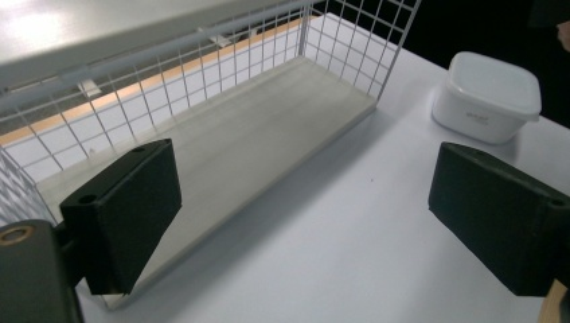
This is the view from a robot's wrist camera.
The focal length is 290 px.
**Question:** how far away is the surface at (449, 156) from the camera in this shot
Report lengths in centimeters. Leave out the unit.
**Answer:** 8.8

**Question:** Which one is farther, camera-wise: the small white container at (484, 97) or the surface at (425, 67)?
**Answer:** surface at (425, 67)

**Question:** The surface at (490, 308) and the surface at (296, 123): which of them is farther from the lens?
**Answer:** surface at (296, 123)

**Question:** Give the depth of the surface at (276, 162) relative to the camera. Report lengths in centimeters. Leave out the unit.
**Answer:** 32.5

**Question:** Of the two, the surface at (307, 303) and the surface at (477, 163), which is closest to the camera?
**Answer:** surface at (477, 163)

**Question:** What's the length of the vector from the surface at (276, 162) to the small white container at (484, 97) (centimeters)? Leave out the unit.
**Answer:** 28.0

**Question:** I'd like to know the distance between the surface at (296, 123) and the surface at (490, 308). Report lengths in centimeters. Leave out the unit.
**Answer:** 27.0

